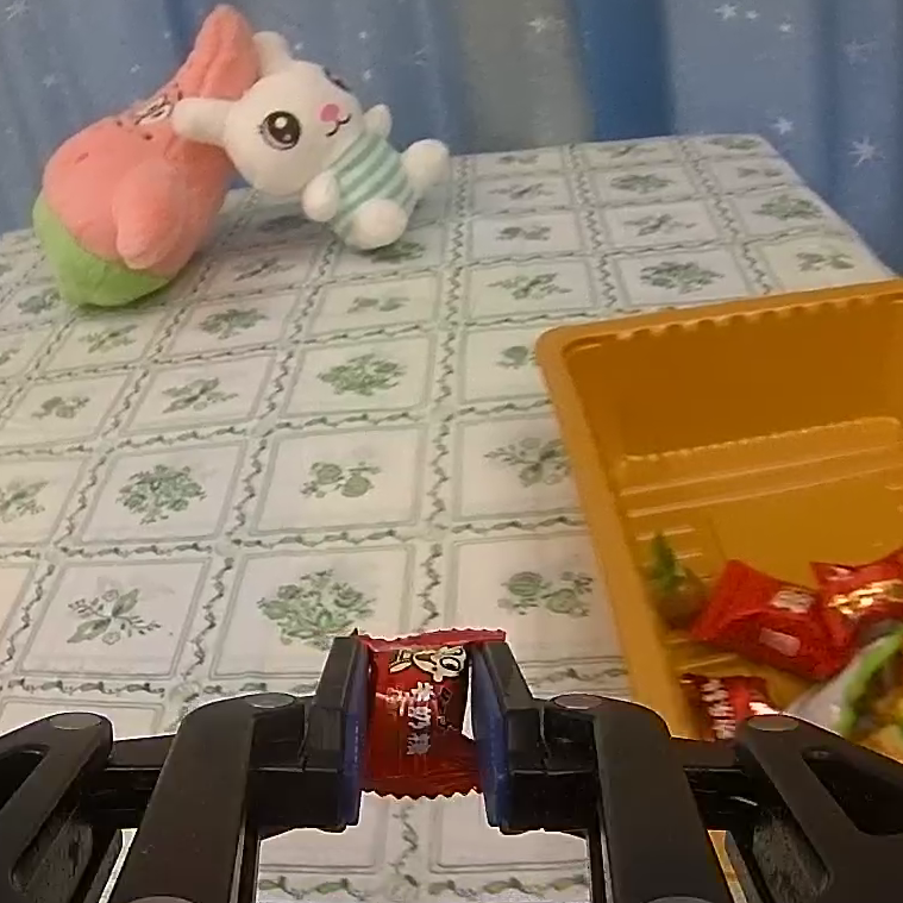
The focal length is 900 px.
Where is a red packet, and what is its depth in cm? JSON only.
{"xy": [418, 676], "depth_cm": 12.9}
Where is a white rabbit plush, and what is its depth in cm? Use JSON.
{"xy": [299, 133], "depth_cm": 60.8}
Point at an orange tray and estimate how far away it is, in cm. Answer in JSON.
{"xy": [781, 434], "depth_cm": 42.4}
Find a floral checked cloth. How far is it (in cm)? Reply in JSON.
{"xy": [154, 505], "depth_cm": 46.5}
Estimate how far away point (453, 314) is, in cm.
56.0
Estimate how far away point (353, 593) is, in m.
0.391
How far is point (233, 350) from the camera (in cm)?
57.4
